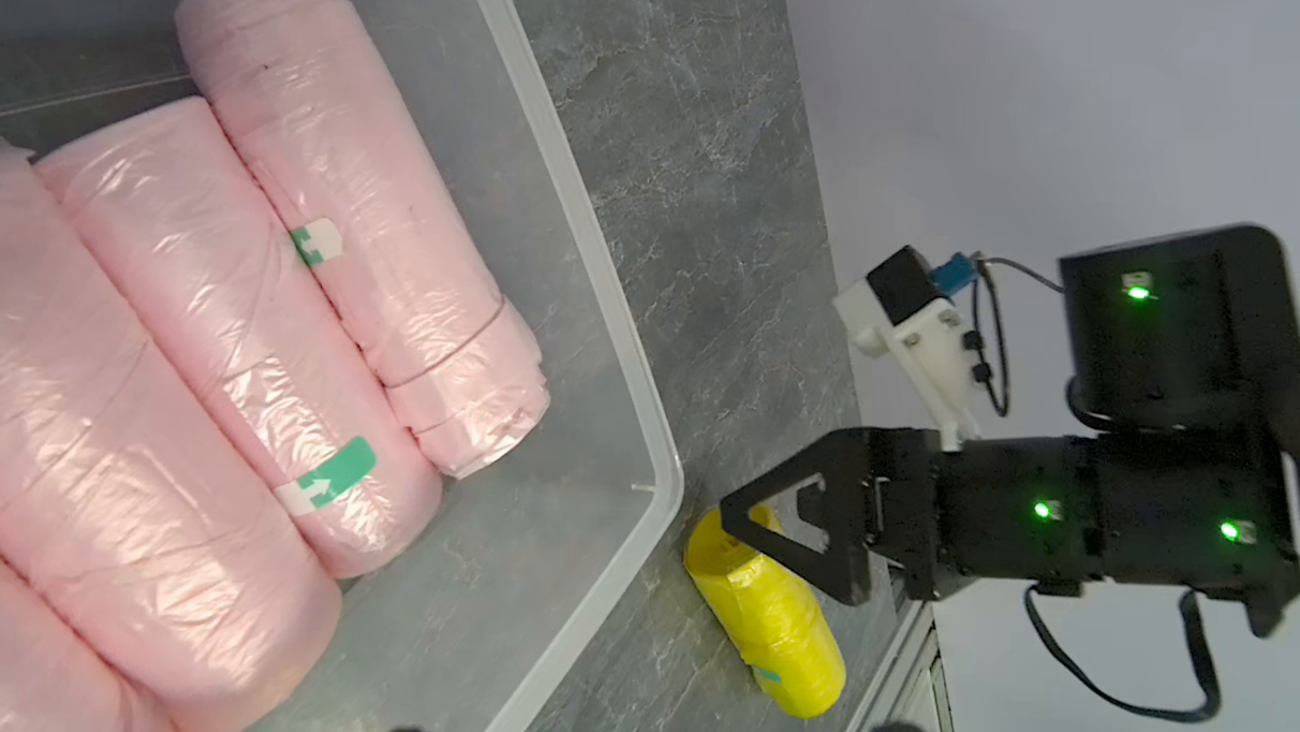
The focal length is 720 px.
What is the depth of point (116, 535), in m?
0.157
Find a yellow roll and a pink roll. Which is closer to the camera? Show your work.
Yellow roll: pixel (764, 603), depth ≈ 38.0 cm
Pink roll: pixel (177, 223), depth ≈ 17.2 cm
Depths: 17.2 < 38.0
Closer to the camera: pink roll
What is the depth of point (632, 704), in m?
0.349
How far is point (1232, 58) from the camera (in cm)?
41.6
